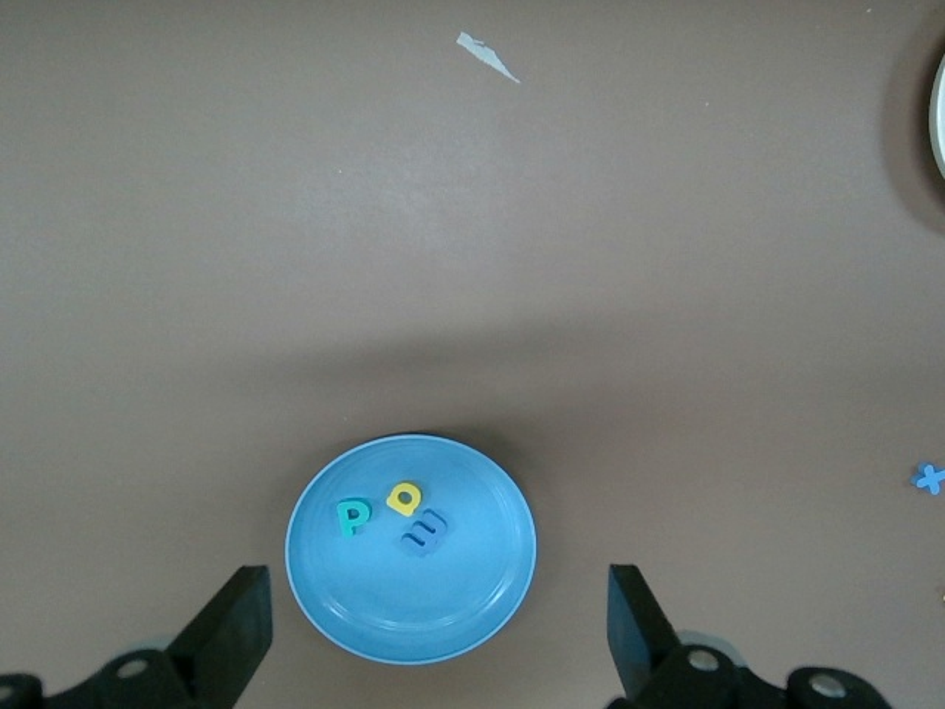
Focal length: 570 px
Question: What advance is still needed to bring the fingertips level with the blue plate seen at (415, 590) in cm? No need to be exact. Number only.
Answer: 30

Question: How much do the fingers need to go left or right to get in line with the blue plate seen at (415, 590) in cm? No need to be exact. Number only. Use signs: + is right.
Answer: -4

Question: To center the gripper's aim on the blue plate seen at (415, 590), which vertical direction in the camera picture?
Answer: down

